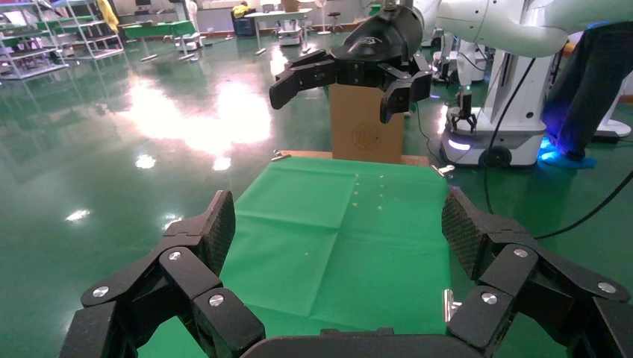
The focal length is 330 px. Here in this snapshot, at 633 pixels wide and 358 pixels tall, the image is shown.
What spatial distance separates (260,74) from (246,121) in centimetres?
163.6

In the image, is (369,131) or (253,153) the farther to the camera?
(253,153)

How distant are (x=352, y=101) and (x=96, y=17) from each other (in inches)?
234.64

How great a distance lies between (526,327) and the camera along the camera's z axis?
3.848ft

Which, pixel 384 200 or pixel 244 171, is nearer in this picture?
pixel 384 200

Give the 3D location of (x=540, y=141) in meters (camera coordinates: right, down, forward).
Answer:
(1.408, -0.264, 2.037)

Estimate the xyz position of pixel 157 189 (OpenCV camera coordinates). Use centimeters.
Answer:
(-112.4, 4.8, 227.0)

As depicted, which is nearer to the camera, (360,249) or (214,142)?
(360,249)

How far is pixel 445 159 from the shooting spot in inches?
91.19

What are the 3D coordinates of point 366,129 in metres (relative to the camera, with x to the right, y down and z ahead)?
(0.269, -0.296, 1.792)

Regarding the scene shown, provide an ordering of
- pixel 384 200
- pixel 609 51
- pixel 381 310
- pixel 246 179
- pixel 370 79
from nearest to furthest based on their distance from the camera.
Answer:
pixel 370 79 < pixel 381 310 < pixel 384 200 < pixel 609 51 < pixel 246 179

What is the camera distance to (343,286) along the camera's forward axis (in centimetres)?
69.2

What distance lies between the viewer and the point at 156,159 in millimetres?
2628

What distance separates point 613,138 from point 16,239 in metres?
3.985

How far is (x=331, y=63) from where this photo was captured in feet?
1.134

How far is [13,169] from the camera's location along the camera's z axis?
2518 millimetres

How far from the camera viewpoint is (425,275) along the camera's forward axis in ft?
2.358

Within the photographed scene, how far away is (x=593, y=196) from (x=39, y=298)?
2972 mm

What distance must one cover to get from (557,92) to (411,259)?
2002 mm

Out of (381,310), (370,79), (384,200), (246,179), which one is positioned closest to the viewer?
(370,79)

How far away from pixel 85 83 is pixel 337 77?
17.130 feet

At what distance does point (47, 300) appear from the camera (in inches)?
59.96

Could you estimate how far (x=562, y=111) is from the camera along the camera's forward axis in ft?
6.796
